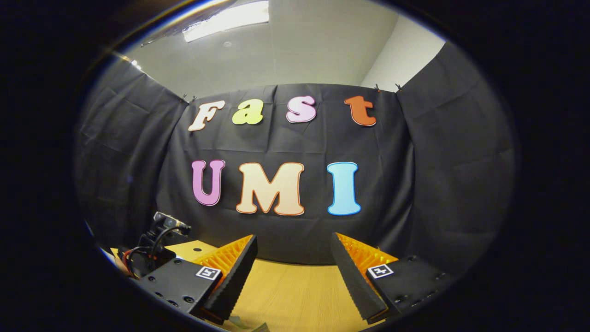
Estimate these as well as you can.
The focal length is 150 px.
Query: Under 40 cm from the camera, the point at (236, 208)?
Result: Nope
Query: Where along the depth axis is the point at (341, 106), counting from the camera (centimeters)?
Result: About 88.2 cm
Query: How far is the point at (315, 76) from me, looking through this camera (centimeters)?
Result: About 195.4 cm
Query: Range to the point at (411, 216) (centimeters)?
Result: About 65.3 cm
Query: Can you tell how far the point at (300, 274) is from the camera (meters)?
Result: About 0.593 m
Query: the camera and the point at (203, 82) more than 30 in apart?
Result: Yep
